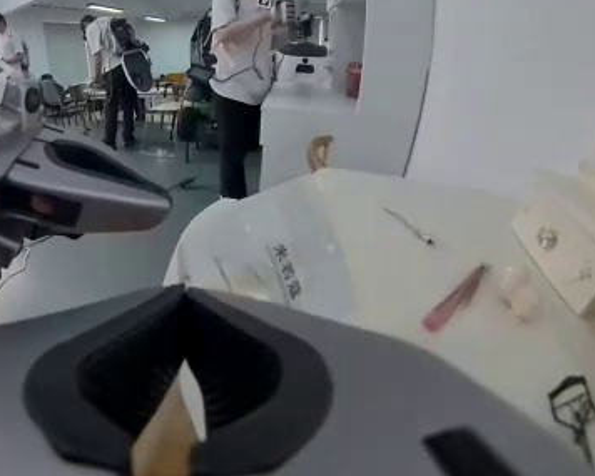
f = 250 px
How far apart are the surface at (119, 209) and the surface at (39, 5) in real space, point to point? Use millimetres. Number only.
5304
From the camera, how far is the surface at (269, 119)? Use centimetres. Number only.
90.7
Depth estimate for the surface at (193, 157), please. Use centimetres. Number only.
213.4
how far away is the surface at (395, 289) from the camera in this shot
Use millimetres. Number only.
258
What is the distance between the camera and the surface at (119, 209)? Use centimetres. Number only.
12.0
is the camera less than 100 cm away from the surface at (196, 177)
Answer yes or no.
no
